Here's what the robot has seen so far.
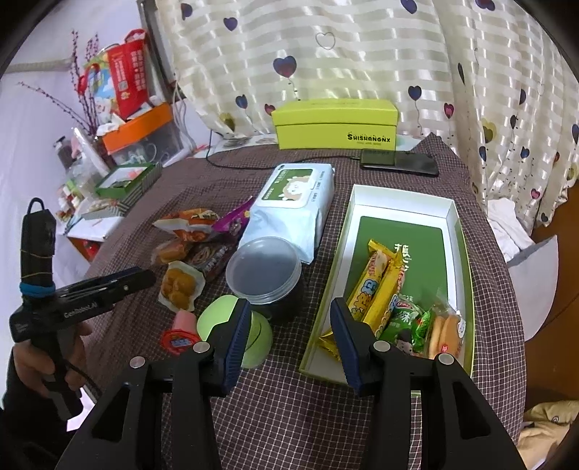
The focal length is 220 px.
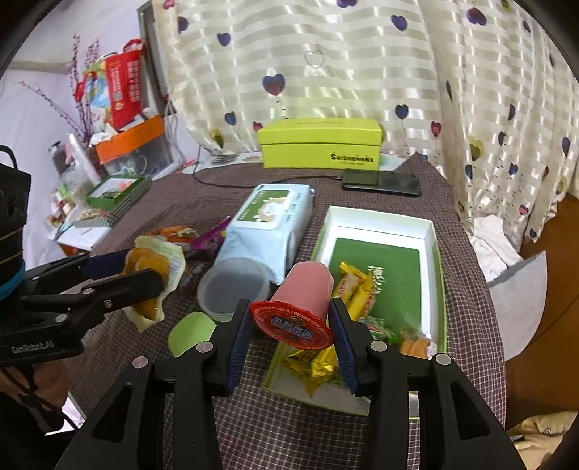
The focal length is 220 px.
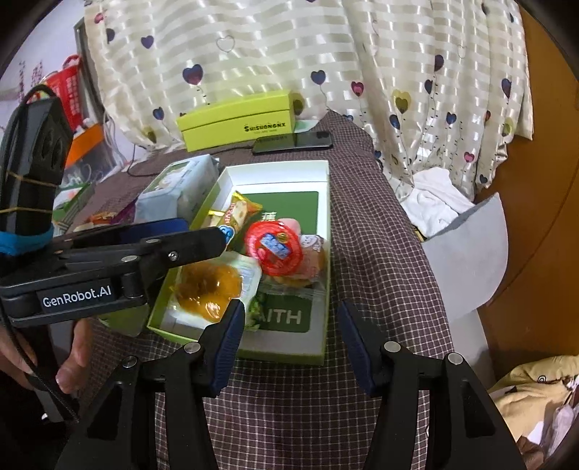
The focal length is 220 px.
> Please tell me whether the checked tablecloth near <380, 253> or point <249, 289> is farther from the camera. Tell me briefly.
The checked tablecloth near <380, 253> is farther.
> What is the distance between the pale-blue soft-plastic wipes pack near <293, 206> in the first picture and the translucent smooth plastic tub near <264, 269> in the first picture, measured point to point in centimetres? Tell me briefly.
Just about 8.3cm.
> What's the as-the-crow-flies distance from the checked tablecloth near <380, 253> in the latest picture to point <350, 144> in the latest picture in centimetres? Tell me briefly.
26.5cm or so.
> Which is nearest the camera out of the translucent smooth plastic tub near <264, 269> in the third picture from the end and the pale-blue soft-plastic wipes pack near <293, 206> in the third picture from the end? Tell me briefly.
It looks like the translucent smooth plastic tub is nearer.
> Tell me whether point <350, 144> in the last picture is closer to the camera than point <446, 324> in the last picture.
no
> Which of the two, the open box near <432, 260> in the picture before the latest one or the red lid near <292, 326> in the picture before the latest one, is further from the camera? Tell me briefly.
The open box, it's more distant.
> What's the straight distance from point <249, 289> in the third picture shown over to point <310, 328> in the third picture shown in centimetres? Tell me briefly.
6.1cm
